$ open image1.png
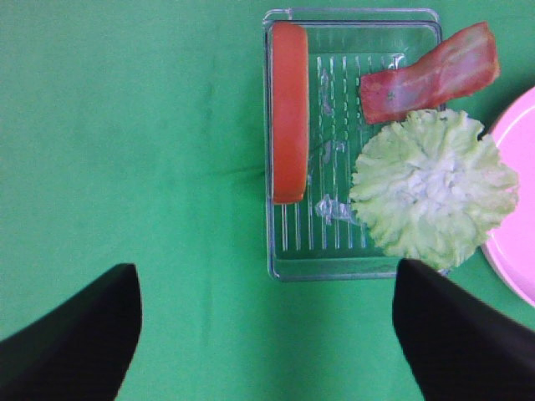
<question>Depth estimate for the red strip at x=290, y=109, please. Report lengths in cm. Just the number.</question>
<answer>22.6</answer>
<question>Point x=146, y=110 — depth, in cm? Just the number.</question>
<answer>34.0</answer>
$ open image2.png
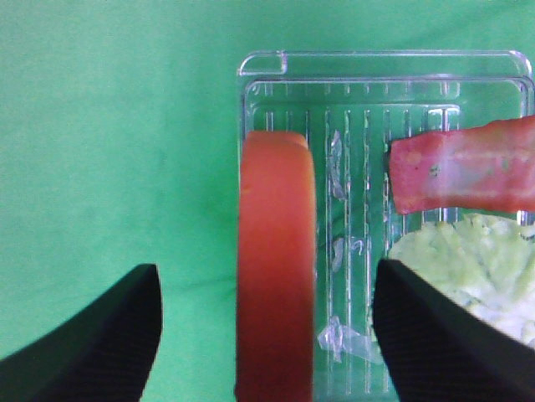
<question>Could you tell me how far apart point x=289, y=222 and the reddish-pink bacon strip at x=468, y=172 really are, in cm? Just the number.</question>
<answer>15.5</answer>
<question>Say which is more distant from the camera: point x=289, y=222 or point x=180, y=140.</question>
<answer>point x=180, y=140</answer>
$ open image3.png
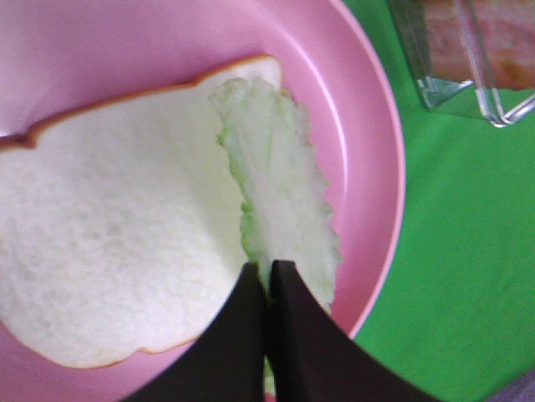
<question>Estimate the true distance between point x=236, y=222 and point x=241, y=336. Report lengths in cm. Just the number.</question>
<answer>8.8</answer>
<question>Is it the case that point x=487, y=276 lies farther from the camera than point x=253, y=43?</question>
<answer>Yep.</answer>
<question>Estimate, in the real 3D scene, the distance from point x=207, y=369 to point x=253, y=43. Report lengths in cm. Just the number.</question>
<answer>14.2</answer>
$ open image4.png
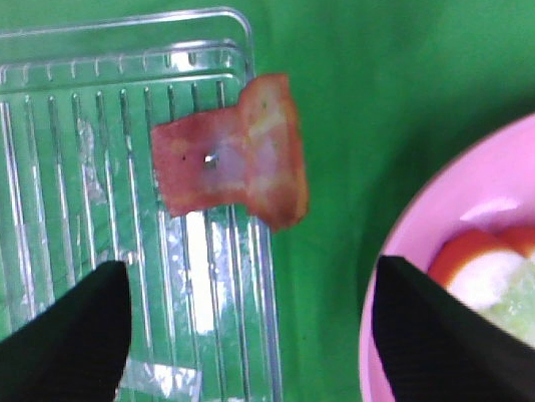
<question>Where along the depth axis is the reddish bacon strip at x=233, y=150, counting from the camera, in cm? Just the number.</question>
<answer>22.1</answer>
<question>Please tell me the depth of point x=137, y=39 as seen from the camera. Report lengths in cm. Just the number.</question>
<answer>21.6</answer>
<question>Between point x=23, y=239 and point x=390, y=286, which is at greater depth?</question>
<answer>point x=23, y=239</answer>
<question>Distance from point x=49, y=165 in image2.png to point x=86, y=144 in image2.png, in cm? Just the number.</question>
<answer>2.3</answer>
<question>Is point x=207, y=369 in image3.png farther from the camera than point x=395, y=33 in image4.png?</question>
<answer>Nope.</answer>
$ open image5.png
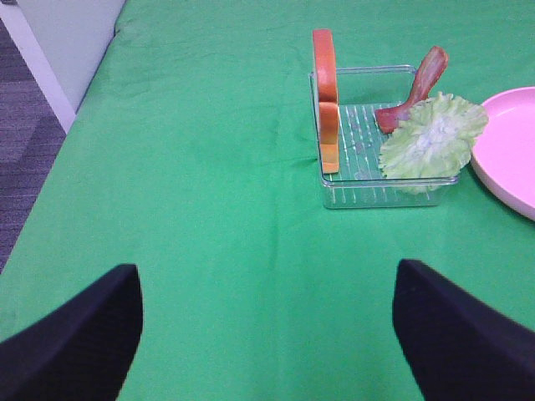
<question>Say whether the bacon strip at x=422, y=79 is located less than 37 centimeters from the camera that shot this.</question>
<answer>Nope.</answer>
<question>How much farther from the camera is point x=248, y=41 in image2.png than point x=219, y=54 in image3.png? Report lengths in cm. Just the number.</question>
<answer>5.0</answer>
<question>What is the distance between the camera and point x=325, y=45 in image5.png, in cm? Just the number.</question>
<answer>38.4</answer>
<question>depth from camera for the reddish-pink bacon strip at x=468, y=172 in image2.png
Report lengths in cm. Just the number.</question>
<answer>21.8</answer>
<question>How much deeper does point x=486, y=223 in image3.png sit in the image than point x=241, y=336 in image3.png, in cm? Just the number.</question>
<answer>19.2</answer>
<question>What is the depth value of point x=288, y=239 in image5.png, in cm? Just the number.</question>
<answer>41.9</answer>
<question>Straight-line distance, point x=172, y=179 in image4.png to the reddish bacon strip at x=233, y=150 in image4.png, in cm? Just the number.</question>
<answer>3.0</answer>
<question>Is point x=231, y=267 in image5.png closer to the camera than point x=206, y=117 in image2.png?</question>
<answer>Nope.</answer>
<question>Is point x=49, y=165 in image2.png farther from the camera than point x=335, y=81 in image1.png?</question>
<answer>Nope.</answer>
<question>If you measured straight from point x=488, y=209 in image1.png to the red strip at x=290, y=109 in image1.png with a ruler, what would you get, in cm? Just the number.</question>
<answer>16.2</answer>
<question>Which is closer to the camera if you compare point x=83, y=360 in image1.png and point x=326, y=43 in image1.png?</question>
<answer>point x=83, y=360 in image1.png</answer>
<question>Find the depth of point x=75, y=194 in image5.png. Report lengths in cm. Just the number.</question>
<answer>47.3</answer>
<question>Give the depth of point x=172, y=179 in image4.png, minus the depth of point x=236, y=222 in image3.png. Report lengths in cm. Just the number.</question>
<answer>5.7</answer>
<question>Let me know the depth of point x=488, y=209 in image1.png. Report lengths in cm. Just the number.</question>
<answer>28.5</answer>
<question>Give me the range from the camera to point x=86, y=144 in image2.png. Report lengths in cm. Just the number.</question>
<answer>22.2</answer>
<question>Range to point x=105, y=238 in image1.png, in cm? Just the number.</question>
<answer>33.4</answer>
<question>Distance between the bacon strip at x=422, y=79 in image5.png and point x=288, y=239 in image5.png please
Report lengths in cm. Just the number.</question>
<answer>24.6</answer>
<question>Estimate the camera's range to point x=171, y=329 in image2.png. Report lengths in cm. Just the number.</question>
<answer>23.2</answer>
